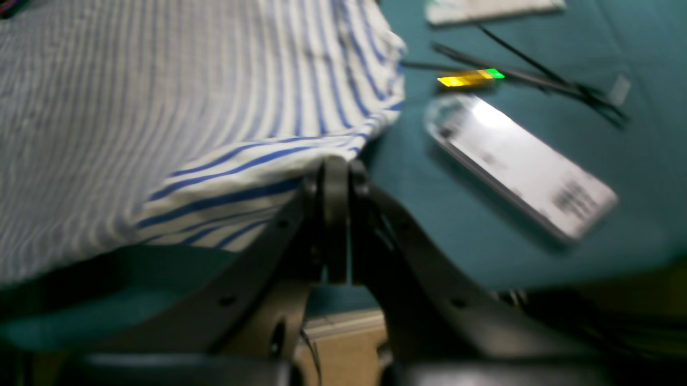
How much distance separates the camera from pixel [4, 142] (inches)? Approximately 13.4 inches.
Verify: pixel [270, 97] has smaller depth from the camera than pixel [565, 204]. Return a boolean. False
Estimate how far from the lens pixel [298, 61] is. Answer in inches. Approximately 12.0 inches.
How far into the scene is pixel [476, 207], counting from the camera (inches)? Approximately 9.4 inches.
